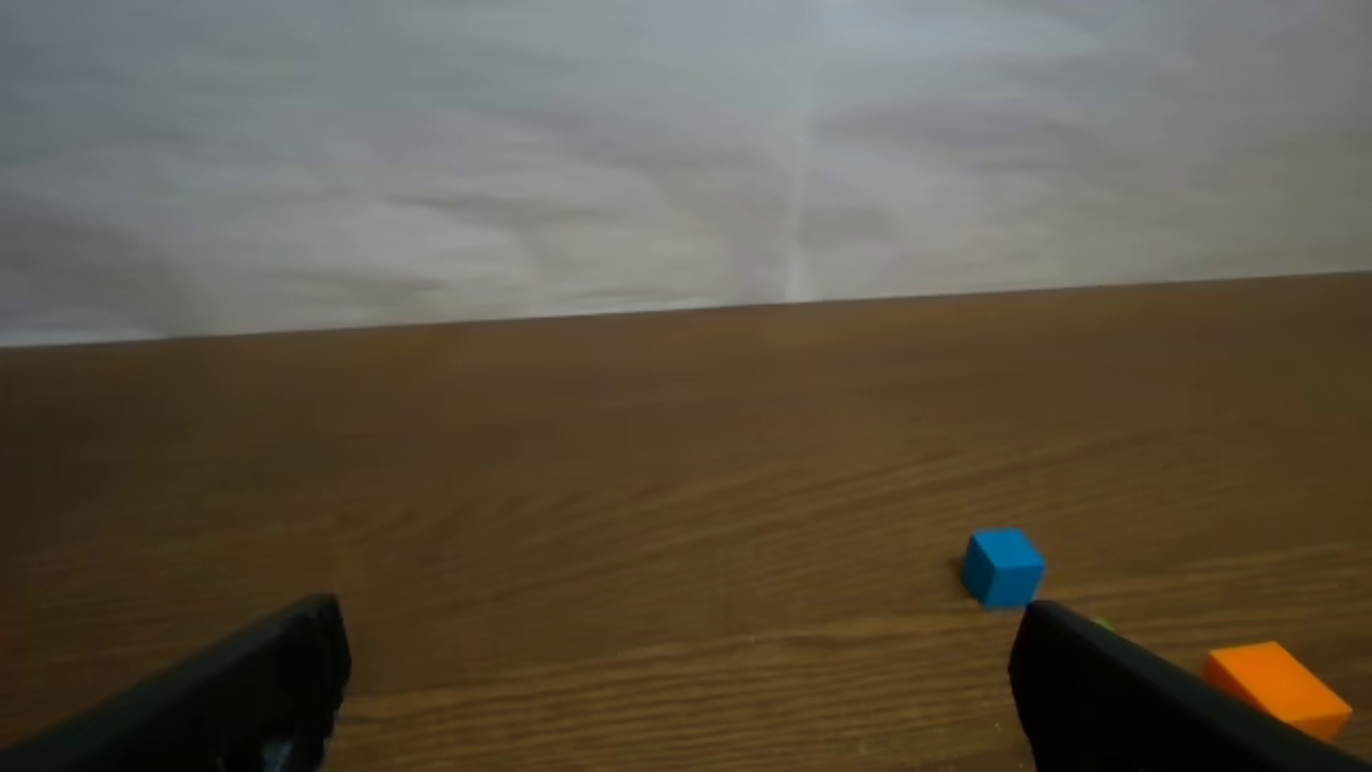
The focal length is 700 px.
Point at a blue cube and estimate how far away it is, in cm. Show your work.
Position in the image: (1000, 567)
Opposite edges: (1003, 528), (1003, 607)
Size in the image = 607 - 528 = 79 px
Actual size ≈ 3.9 cm
Depth = focal length * actual size / size in the image = 700 * 3.9 / 79 = 34.6 cm
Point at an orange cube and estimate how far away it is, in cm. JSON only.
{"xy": [1276, 687], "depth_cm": 21.9}
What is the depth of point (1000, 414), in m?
0.512
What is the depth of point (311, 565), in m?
0.359
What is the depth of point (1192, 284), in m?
0.776
